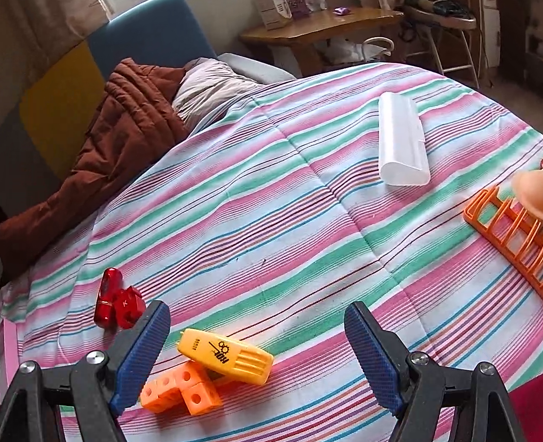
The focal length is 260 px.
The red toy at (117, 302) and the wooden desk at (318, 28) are 88 centimetres apart.
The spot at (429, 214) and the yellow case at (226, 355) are 20 centimetres apart.
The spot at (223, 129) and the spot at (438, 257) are 36 centimetres apart.
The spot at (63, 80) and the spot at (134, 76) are 48 centimetres apart.
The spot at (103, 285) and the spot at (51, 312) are 15 centimetres apart.
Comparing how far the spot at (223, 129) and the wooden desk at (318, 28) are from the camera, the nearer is the spot at (223, 129).
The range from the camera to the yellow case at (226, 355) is 16 centimetres.
